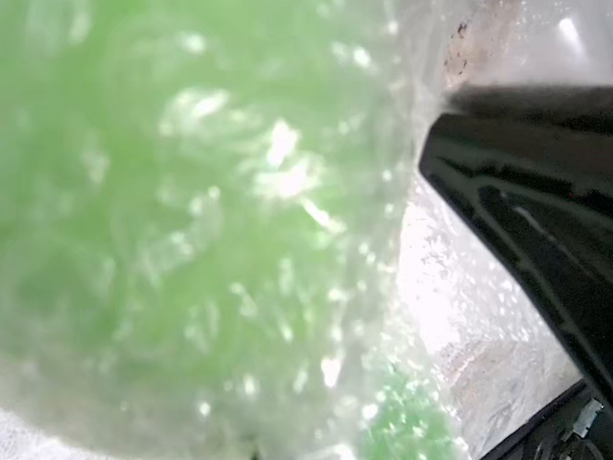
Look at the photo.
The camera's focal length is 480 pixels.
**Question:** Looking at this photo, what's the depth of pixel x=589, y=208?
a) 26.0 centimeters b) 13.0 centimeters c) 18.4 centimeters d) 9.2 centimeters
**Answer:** d)

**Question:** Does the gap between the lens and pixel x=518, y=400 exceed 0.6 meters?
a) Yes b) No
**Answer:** b)

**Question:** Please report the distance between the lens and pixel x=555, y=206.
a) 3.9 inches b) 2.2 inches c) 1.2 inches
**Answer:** a)

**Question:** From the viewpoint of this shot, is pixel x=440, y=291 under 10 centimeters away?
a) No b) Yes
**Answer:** a)

